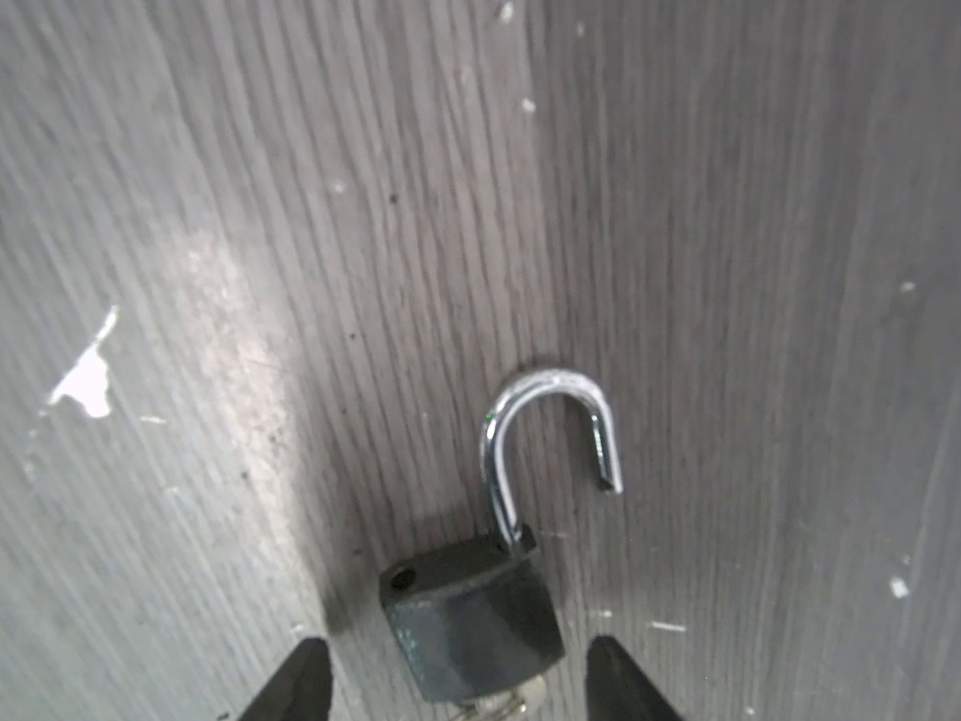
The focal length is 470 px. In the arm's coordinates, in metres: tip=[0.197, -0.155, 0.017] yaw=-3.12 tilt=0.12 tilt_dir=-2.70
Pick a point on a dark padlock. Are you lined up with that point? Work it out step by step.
Dark padlock: pixel (476, 621)
Going straight down, the gripper lands at: (449, 668)
Offset right in the image: about 0.005 m
Offset up in the image: about 0.012 m
Image right, in the arm's axes = (cos(yaw), sin(yaw)) = (cos(-3.12), sin(-3.12)) = (-1.000, -0.022)
Image up, in the arm's axes = (-sin(yaw), cos(yaw)) = (0.022, -1.000)
Move = offset right * image right + offset up * image up = 0.005 * (-1.000, -0.022) + 0.012 * (0.022, -1.000) = (-0.005, -0.012) m
New position = tip + move = (0.197, -0.155) + (-0.005, -0.012) = (0.192, -0.167) m
Distance to move = sqrt((-0.005)^2 + (-0.012)^2) = 0.013 m
Lined up (within 0.02 m)? 0.013 < 0.02, so yes
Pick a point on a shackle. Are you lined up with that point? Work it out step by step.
Shackle: pixel (547, 384)
Going straight down, the gripper lands at: (449, 668)
Offset right in the image: about 0.019 m
Offset up in the image: about 0.053 m
Image right, in the arm's axes = (cos(yaw), sin(yaw)) = (cos(-3.12), sin(-3.12)) = (-1.000, -0.022)
Image up, in the arm's axes = (-sin(yaw), cos(yaw)) = (0.022, -1.000)
Move = offset right * image right + offset up * image up = 0.019 * (-1.000, -0.022) + 0.053 * (0.022, -1.000) = (-0.018, -0.053) m
New position = tip + move = (0.197, -0.155) + (-0.018, -0.053) = (0.179, -0.208) m
Distance to move = sqrt((-0.018)^2 + (-0.053)^2) = 0.056 m
Lined up (within 0.02 m)? 0.056 >= 0.02, so no
